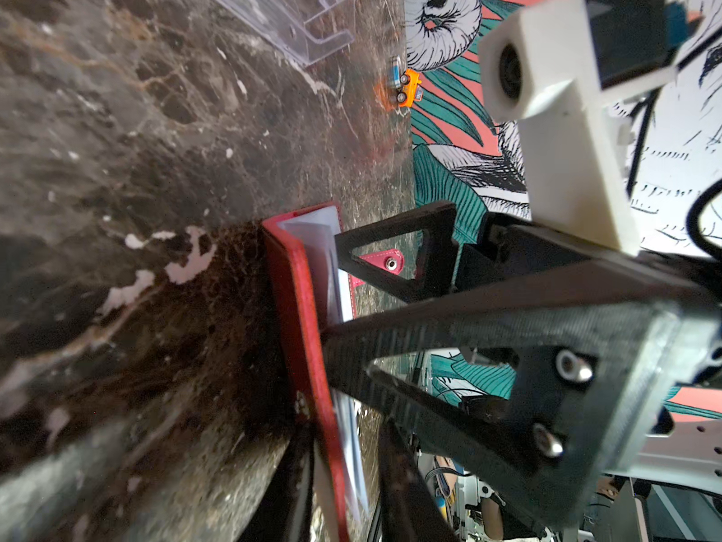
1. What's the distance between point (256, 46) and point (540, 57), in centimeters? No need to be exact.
11 cm
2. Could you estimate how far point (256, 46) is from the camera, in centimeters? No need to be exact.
13 cm
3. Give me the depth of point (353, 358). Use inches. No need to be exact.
3 in
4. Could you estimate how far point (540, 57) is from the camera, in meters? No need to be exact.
0.10 m
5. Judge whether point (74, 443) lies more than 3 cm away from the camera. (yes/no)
Yes
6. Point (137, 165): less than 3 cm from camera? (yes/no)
No
